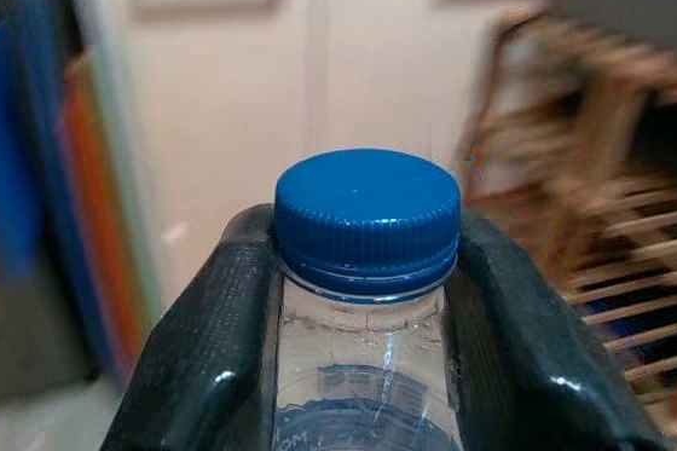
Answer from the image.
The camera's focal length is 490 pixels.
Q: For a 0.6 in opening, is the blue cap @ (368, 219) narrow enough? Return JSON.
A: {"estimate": false}
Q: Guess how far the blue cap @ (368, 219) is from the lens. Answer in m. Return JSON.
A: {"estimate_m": 0.066}
